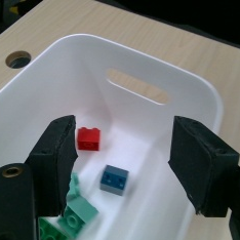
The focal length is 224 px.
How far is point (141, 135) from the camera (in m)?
0.329
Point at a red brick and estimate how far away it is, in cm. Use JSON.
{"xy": [87, 139], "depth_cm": 31.3}
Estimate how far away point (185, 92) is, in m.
0.232
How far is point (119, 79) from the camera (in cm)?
40.4
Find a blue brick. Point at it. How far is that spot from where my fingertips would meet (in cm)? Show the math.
Where the fingertips would meet: pixel (124, 137), depth ≈ 11.4 cm
Blue brick: pixel (114, 180), depth ≈ 27.6 cm
Forward = object depth − fingertip depth = 27.6 − 11.4 = 16.2 cm
Right of the fingertips ≈ 0.1 cm
Down from the fingertips ≈ 6.3 cm
Total distance = √(forward² + right² + down²) = √(16.2² + 0.1² + 6.3²) = 17.4 cm
